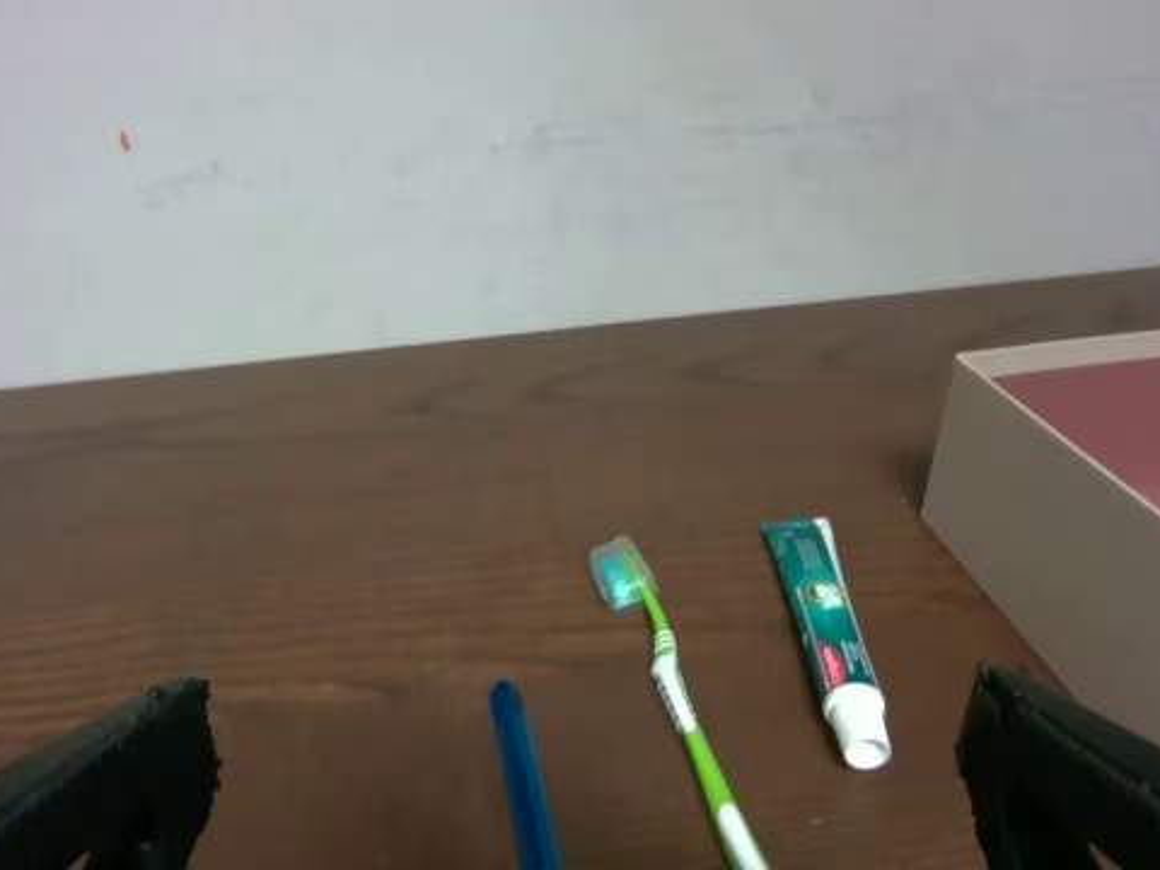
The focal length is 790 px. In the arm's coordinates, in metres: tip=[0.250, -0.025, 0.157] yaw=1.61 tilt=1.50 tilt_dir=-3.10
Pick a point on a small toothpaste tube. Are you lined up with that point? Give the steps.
Small toothpaste tube: at (798, 540)
Where the gripper would land if lowered vertically: below the picture
Offset right in the picture ≈ 0.101 m
Offset up in the picture ≈ 0.228 m
Picture right, in the arm's axes = (cos(yaw), sin(yaw)) = (cos(1.61), sin(1.61)) = (-0.039, 0.999)
Picture up, in the arm's axes = (-sin(yaw), cos(yaw)) = (-0.999, -0.039)
Move = offset right × picture right + offset up × picture up = 0.101 × (-0.039, 0.999) + 0.228 × (-0.999, -0.039) = (-0.232, 0.092) m
Goal = tip + move = (0.250, -0.025) + (-0.232, 0.092) = (0.018, 0.067) m
Length of the move = √((-0.232)² + 0.092²) = 0.250 m
Lined up (within 0.02 m)? 0.250 ≥ 0.02, so no
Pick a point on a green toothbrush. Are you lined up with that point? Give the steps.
Green toothbrush: at (622, 571)
Where the gripper would land if lowered vertically: below the picture
Offset right in the picture ≈ 0.017 m
Offset up in the picture ≈ 0.216 m
Picture right, in the arm's axes = (cos(yaw), sin(yaw)) = (cos(1.61), sin(1.61)) = (-0.039, 0.999)
Picture up, in the arm's axes = (-sin(yaw), cos(yaw)) = (-0.999, -0.039)
Move = offset right × picture right + offset up × picture up = 0.017 × (-0.039, 0.999) + 0.216 × (-0.999, -0.039) = (-0.216, 0.009) m
Goal = tip + move = (0.250, -0.025) + (-0.216, 0.009) = (0.034, -0.016) m
Length of the move = √((-0.216)² + 0.009²) = 0.216 m
Lined up (within 0.02 m)? 0.216 ≥ 0.02, so no
